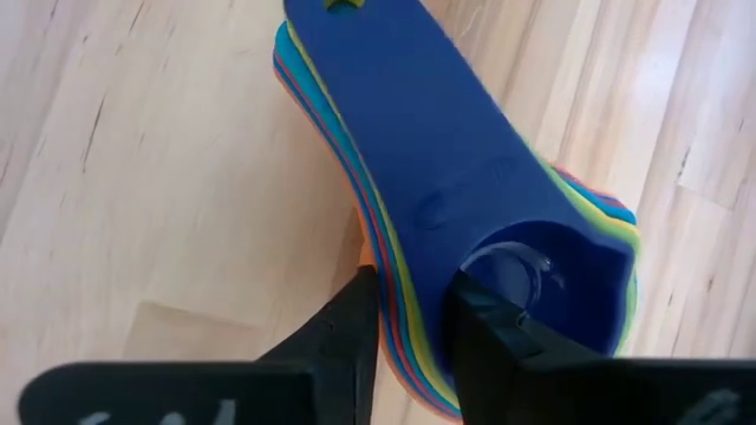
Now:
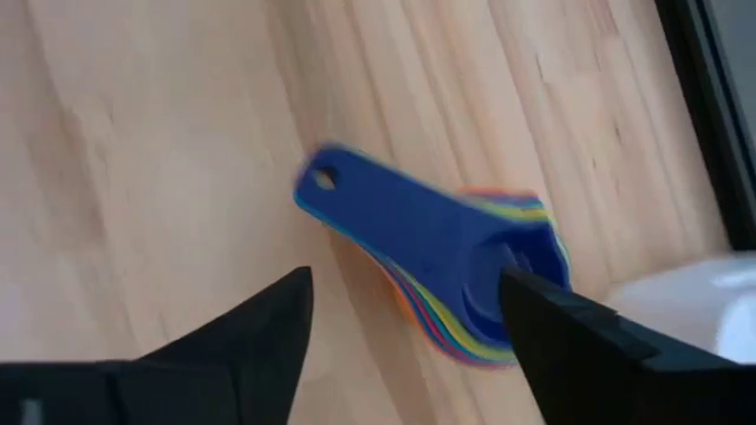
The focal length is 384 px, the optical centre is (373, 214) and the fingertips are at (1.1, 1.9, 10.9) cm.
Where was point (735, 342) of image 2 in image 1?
out of view
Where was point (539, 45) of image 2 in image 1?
[696, 142]
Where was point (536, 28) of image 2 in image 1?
[705, 124]
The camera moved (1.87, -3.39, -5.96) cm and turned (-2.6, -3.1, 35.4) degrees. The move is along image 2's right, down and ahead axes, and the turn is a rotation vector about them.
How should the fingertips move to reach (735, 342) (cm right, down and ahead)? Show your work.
Same point in image 1: out of view, so can't triangulate
Depth by eye ≈ 18.2 cm
Right of the camera ≈ 17.4 cm
Down from the camera ≈ 6.2 cm
Offset = (right, down, depth) - fingertips = (17.4, 6.2, 18.2) - (1.1, 1.9, 10.9) = (16.3, 4.3, 7.3) cm
If I closed now, would that point be between the fingertips? no
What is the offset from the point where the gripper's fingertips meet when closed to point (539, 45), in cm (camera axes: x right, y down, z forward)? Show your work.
Same point in image 1: (696, 142)
Lens distortion: small
Corrected for the turn = (696, 142) rotated by (2.6, 3.1, -35.4) degrees = (624, -71)
Shift in y = -71 - 45 = -116 px
Pixels from centre = -71 - 214 = -285 px
Depth = (focal length * move down - pixels from centre * move ahead) / shift = (384 * (-3.39) - (-285) * (-5.96)) / (-116) = (-1301.76 - 1698.6) / (-116) = -3000.36 / (-116) = 25.9 cm
Right of the camera ≈ 11.3 cm
Down from the camera ≈ -11.6 cm
Offset = (right, down, depth) - fingertips = (11.3, -11.6, 25.9) - (1.1, 1.9, 10.9) = (10.2, -13.5, 15.0) cm
If I closed now, would that point be between the fingertips? no
